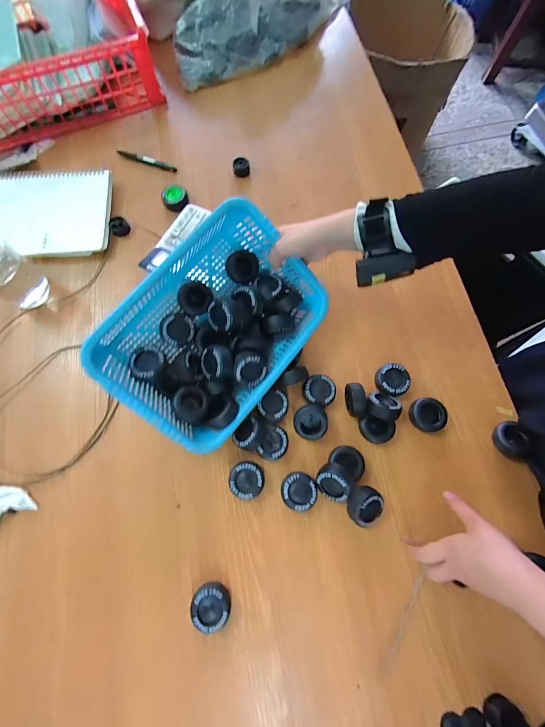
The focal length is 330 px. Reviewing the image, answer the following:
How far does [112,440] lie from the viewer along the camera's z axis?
20.29 inches

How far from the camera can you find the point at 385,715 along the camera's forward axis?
45.2 centimetres

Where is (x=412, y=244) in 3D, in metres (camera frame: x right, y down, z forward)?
(0.171, -0.150, 0.400)

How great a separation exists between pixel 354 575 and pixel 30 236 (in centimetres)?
76.9

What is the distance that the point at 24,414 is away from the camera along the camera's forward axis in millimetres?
525

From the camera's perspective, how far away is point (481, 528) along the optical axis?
0.408m

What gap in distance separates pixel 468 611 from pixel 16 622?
0.613 metres

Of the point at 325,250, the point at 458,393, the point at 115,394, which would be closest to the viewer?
the point at 115,394

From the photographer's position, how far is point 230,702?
456mm

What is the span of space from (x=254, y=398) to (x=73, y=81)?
2.437 ft

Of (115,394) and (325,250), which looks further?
(325,250)

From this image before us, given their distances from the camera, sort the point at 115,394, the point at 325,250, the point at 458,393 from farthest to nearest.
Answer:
the point at 458,393 > the point at 325,250 > the point at 115,394

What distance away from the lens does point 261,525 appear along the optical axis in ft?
1.630

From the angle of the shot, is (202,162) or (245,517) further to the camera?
(202,162)

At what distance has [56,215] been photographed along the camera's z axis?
591mm

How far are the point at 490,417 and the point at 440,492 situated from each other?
0.490 feet

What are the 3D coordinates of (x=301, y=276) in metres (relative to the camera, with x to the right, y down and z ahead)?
(0.043, -0.139, 0.502)

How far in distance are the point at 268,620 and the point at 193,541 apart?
0.137m

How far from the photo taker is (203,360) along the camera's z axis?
1.562 ft

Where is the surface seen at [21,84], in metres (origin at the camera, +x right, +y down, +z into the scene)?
(-0.498, -0.555, 0.587)

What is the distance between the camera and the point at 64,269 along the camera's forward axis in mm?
593

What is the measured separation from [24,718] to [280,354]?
0.569 m

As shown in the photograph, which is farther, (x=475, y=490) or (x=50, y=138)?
(x=50, y=138)
